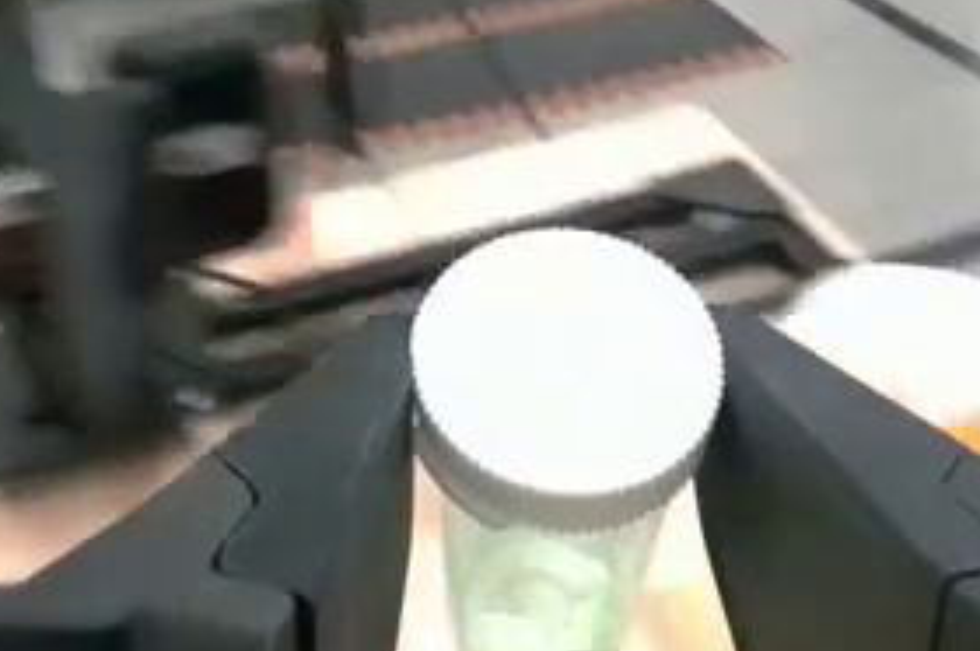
**How wide must the gripper open to fit around the white cap located at (568, 334)? Use cm.**
~2.5 centimetres

**The white cap located at (568, 334) — depth? Use cm.**
~9.6 centimetres

